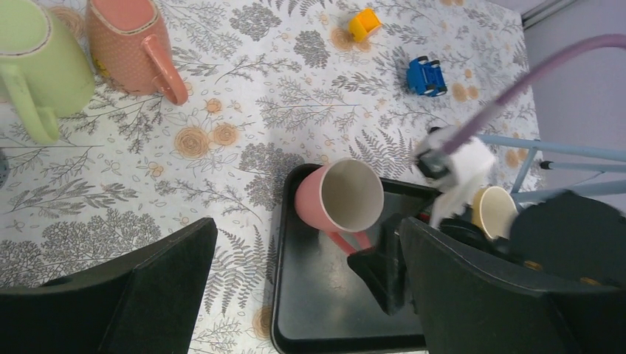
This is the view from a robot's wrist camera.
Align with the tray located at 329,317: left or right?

Right

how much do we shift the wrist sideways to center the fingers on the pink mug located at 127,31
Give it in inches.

6.4 in left

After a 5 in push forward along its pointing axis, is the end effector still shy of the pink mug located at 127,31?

Yep

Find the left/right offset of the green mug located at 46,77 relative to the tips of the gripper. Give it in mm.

225 mm left

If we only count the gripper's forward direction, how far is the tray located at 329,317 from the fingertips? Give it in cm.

Approx. 5.0 cm

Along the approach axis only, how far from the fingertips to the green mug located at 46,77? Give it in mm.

Approx. 156 mm

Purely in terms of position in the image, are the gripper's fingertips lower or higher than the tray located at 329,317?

Higher

